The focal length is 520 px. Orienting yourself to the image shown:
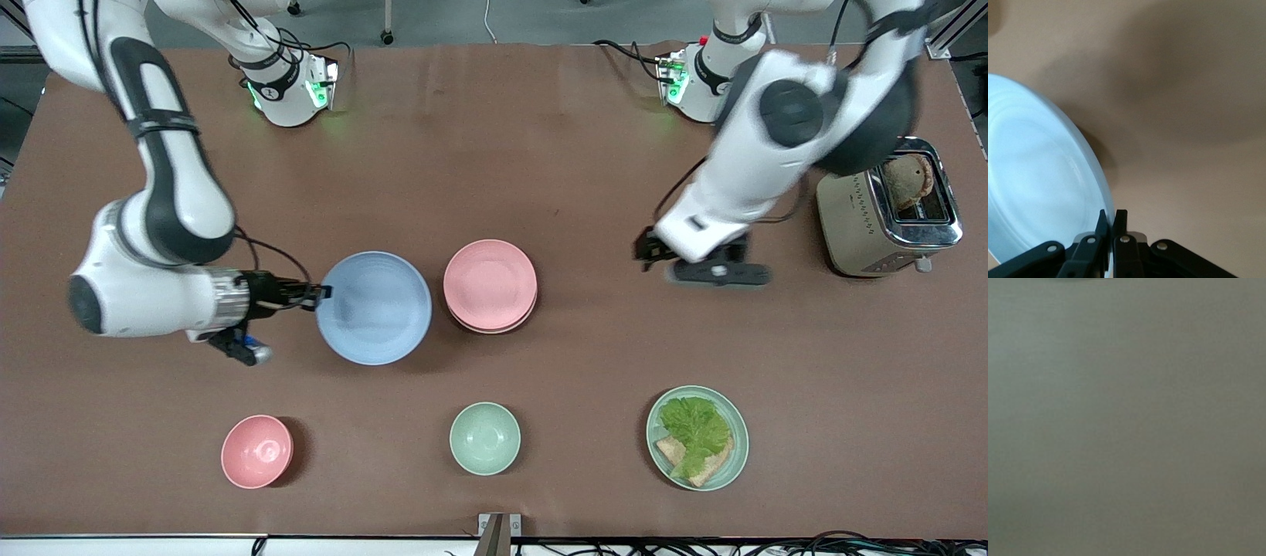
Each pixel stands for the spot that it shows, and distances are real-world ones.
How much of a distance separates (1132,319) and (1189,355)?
60mm

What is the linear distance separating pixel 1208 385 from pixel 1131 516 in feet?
0.457

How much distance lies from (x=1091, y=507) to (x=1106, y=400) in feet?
0.329

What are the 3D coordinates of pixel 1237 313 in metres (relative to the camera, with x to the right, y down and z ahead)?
(0.097, -0.092, 0.453)

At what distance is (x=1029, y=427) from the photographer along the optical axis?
19.50 inches

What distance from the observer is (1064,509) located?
499mm

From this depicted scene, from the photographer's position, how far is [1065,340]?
18.94 inches

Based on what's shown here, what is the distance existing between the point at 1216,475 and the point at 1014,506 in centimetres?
18.8

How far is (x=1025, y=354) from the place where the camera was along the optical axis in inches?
19.23

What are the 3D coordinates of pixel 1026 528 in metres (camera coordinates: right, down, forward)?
(-0.090, 0.102, 0.507)

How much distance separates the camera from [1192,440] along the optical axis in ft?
1.549

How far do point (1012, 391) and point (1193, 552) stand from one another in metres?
0.220

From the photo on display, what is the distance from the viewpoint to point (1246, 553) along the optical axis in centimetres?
47.6

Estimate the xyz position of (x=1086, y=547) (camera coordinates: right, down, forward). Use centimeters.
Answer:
(-3.6, 12.0, 49.9)

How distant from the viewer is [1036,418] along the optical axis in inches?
19.43

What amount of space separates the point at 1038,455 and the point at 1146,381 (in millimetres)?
120

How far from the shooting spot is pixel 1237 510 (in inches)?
18.61

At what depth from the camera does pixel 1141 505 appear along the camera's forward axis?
0.486m
